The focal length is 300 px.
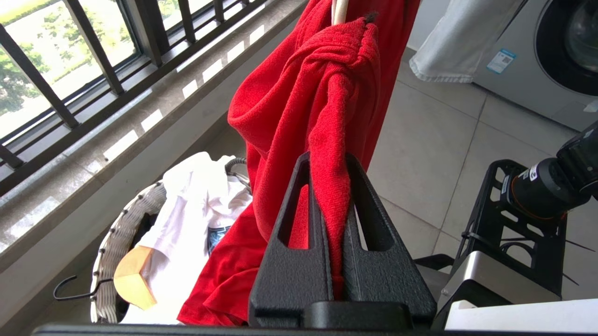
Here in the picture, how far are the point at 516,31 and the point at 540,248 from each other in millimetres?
1016

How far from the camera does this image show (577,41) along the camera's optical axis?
111.4cm

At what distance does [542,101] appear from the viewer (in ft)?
4.19

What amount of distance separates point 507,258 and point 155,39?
913mm

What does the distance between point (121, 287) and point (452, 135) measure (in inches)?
48.95

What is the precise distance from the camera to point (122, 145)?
0.73 m

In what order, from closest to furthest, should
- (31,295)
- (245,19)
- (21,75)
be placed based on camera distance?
(21,75), (31,295), (245,19)

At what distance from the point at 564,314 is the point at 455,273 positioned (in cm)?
21.7

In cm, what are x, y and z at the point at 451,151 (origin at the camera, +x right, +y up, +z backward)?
(60.9, 8.2, -120.8)

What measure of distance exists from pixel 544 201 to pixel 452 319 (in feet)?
0.81

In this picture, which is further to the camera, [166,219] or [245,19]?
[245,19]

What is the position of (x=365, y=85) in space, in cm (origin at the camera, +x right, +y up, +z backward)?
(2.5, 3.3, -11.4)

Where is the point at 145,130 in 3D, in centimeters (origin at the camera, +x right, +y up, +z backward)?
(-38.6, 10.5, -76.5)

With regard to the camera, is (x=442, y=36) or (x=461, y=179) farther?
(x=461, y=179)

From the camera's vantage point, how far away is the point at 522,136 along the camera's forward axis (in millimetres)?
1293

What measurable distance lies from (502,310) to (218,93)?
895 mm

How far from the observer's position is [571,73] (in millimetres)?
1150

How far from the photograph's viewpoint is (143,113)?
79.2 cm

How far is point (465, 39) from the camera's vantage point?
2.150ft

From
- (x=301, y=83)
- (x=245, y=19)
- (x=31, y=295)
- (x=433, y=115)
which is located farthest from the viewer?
(x=433, y=115)

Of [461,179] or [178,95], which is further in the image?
[461,179]

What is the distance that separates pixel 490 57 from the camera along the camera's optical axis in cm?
126.6

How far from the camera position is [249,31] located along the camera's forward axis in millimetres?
1023
